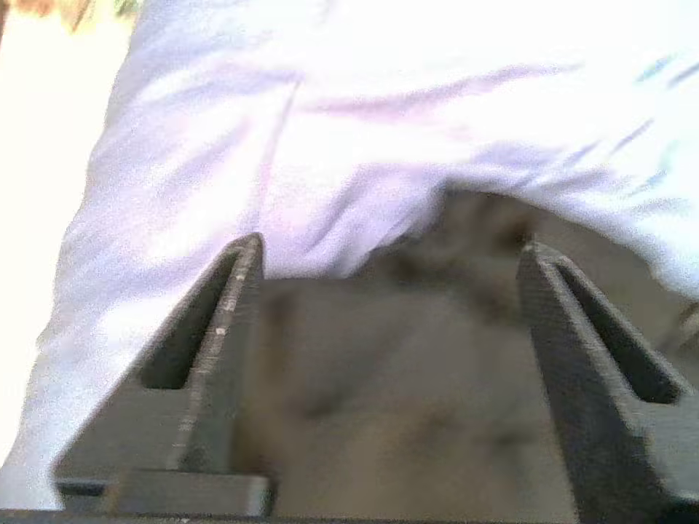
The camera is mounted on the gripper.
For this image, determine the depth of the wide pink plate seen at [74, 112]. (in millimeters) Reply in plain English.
I don't see any wide pink plate in this image.
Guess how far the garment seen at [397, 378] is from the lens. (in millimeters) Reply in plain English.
Estimated at 291 millimetres.
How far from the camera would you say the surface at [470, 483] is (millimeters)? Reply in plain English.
The surface at [470, 483] sits about 282 millimetres away.
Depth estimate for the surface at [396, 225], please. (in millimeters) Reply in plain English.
Around 319 millimetres.
